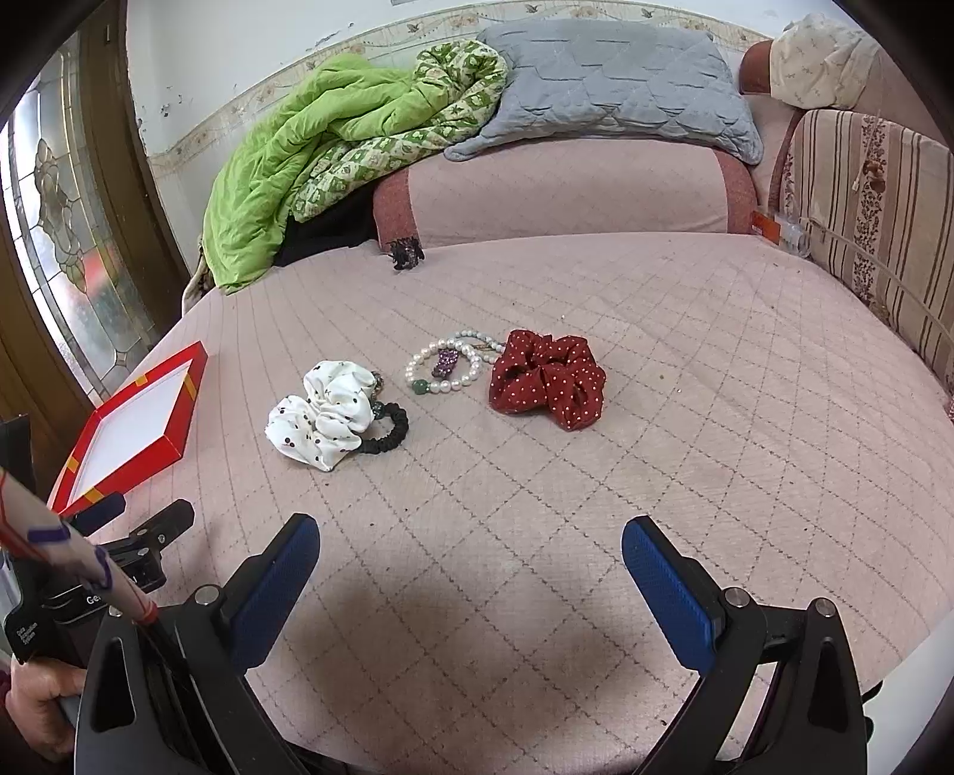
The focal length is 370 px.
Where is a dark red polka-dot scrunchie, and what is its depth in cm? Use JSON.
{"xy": [558, 375], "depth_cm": 24.4}
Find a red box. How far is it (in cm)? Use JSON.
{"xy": [177, 428], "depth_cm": 29.4}
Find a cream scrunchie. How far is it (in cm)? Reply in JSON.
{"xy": [316, 428], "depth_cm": 24.0}
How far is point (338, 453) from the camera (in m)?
0.245
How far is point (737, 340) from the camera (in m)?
0.283
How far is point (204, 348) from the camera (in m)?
0.454
